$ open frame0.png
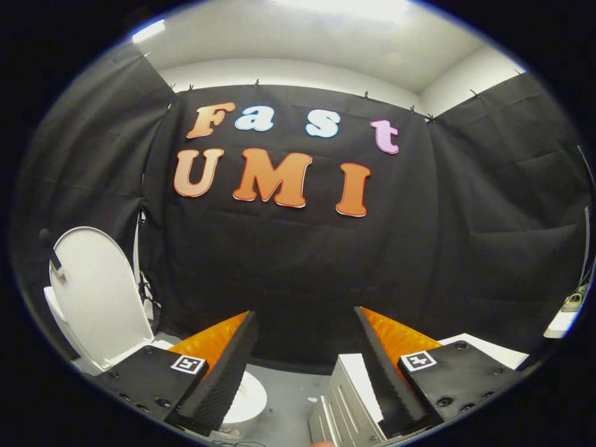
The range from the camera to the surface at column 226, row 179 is 1085 millimetres.
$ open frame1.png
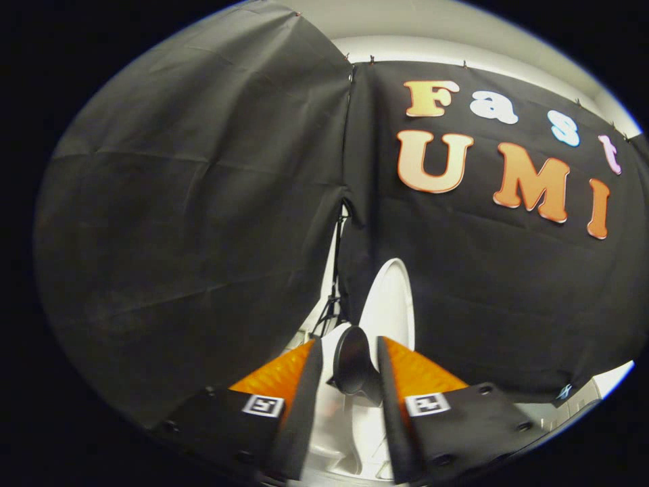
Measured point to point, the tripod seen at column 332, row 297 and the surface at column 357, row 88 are 1523 millimetres apart.
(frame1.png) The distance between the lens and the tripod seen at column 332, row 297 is 1303 millimetres.
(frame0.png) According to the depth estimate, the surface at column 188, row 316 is 1124 millimetres from the camera.
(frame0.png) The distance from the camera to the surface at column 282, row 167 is 1067 millimetres.
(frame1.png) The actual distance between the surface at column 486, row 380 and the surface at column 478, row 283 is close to 713 millimetres.
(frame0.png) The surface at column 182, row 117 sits 1167 millimetres from the camera.
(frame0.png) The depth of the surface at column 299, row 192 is 1053 millimetres.
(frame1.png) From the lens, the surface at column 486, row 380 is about 754 millimetres away.
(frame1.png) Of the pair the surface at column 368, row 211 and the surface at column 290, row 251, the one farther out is the surface at column 368, row 211.
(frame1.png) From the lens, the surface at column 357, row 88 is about 1058 millimetres away.
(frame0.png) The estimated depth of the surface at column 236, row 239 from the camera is 1071 millimetres.
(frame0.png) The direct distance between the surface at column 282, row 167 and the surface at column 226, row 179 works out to 322 millimetres.
